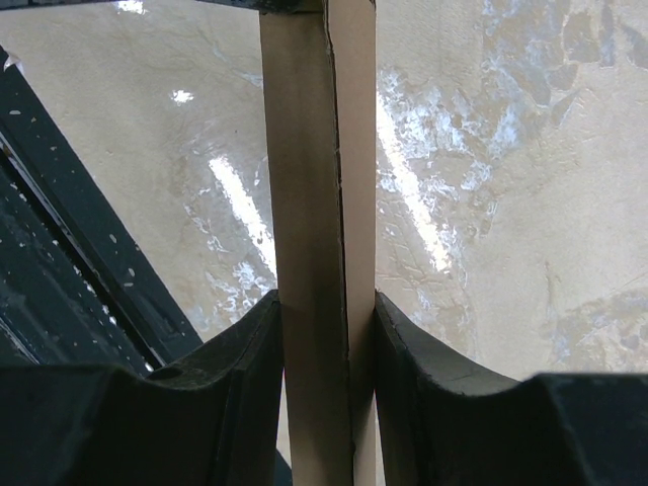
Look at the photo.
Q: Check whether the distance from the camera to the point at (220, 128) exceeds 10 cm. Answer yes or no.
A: Yes
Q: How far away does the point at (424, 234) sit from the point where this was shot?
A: 26.0 cm
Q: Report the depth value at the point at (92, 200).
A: 25.5 cm
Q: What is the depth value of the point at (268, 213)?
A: 25.2 cm
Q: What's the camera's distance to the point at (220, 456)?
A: 6.5 cm
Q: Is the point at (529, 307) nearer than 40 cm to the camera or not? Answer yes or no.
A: Yes
